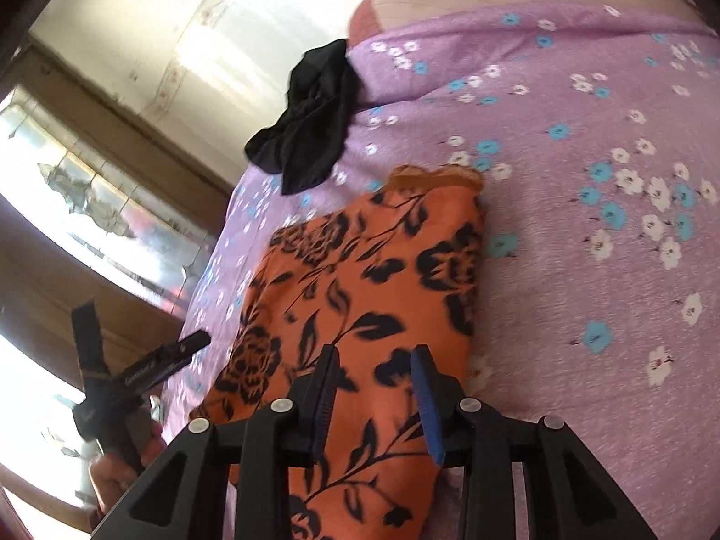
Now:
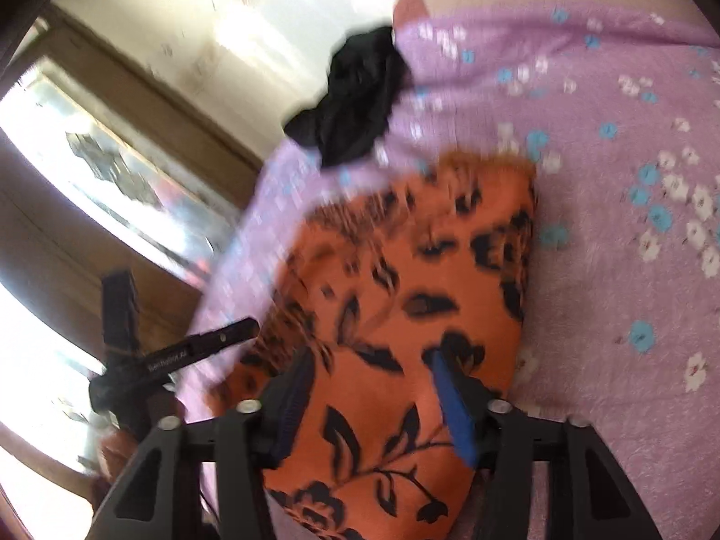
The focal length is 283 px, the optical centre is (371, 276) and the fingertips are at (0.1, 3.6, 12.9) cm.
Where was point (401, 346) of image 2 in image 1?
[356, 366]
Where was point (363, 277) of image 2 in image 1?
[320, 299]
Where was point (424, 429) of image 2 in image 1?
[382, 441]
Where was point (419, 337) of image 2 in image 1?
[371, 356]
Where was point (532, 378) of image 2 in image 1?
[487, 385]
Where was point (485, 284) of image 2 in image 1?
[431, 300]
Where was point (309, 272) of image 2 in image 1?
[272, 297]
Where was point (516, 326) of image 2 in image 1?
[463, 339]
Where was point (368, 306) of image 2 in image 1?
[325, 328]
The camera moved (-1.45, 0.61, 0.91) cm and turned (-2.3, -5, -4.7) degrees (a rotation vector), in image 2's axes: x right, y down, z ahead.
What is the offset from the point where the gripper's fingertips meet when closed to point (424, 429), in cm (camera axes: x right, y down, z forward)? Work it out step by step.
Match in image 1: (382, 441)
Lens distortion: too large to triangulate
Depth: about 11.1 cm
Right of the camera: about 2.3 cm
Down from the camera: about 6.8 cm
Offset = (right, down, depth) - fingertips = (2.3, 6.8, 11.1) - (0.1, 3.6, 12.9) = (2.2, 3.2, -1.8) cm
Between the fingers? no
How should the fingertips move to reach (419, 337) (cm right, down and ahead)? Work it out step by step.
Match in image 1: (371, 356)
Lens distortion: too large to triangulate
Depth: about 13.4 cm
Right of the camera: about 2.4 cm
Down from the camera: about 3.0 cm
Offset = (right, down, depth) - fingertips = (2.4, 3.0, 13.4) - (0.1, 3.6, 12.9) = (2.3, -0.6, 0.5) cm
Between the fingers? maybe
